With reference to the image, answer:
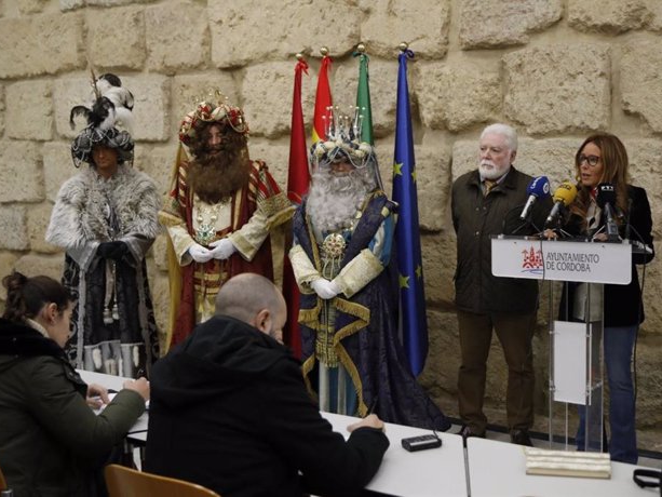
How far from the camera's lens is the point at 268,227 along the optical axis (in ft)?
14.2

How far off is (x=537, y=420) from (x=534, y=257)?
1484mm

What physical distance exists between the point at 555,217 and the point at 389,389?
1309 mm

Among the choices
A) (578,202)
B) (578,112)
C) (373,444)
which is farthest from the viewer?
(578,112)

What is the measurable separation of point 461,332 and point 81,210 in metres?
2.03

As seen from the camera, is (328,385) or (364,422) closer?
(364,422)

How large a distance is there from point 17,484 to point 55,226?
2295 mm

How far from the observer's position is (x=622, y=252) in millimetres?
2962

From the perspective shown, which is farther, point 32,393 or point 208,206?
point 208,206

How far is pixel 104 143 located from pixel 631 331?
8.91ft

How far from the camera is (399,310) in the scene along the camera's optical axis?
167 inches

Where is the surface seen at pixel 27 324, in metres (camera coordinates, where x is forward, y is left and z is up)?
(2.56, 0.89, -0.22)

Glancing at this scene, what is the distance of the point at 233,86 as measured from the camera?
525 cm

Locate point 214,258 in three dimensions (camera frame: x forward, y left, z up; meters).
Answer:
(4.32, 0.58, -0.05)

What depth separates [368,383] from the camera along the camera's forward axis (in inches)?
158

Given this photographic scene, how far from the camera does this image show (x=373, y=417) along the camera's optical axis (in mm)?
2444

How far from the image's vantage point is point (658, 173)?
396 cm

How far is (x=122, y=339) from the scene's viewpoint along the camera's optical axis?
4472 millimetres

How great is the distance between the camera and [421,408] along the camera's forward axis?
4.04m

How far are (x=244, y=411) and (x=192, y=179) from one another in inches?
97.5

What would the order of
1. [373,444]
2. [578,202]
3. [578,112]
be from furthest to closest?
[578,112]
[578,202]
[373,444]

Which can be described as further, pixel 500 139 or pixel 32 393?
pixel 500 139

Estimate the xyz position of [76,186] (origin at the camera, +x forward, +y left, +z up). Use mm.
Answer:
(4534, 1320, 322)
